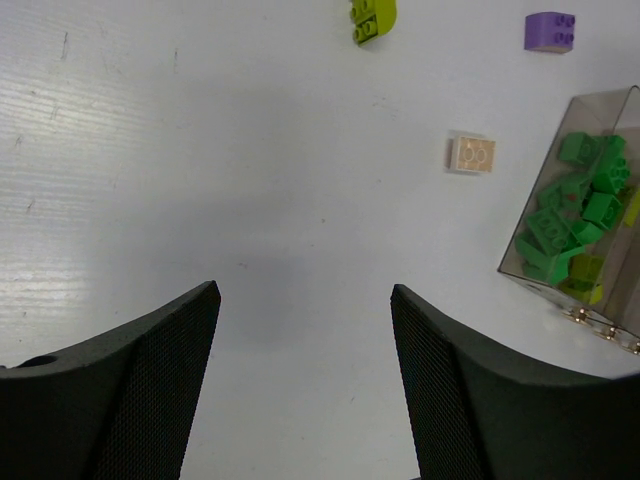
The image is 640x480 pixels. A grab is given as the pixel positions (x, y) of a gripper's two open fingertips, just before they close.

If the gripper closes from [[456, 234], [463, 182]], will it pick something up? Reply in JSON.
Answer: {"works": false, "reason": "misses"}

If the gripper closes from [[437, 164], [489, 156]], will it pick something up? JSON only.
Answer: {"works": true}

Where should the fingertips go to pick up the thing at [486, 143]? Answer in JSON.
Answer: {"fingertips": [[462, 182], [467, 128]]}

